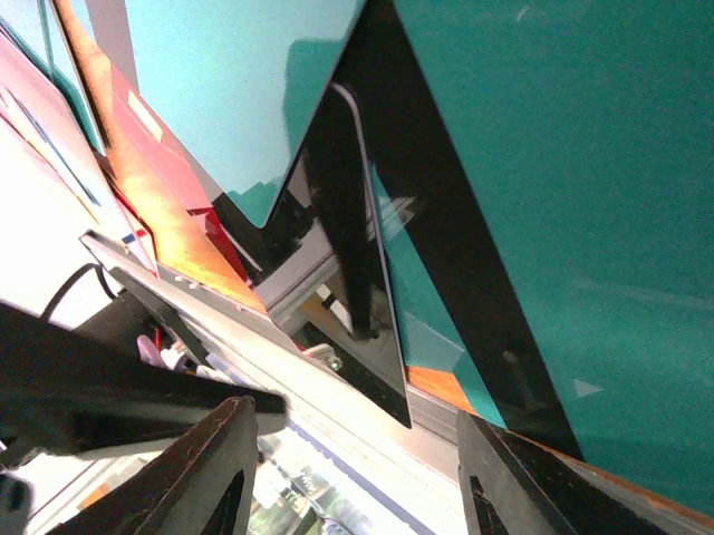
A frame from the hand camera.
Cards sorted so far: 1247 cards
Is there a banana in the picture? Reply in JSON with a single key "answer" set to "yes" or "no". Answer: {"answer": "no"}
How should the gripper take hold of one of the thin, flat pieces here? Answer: Pinch it gently by its edges so that it doesn't bend or get scratched.
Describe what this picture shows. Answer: A tilted close-up shows flat teal pieces with dark stripes and a glossy reflective area near an orange-brown surface, with dark gripper parts along the bottom and clutter at the lower left.
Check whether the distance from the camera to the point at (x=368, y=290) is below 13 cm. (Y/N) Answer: Y.
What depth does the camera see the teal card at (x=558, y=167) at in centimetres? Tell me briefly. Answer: Roughly 3.5 cm from the viewpoint.
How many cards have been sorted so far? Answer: So far, 1247 cards have been sorted.
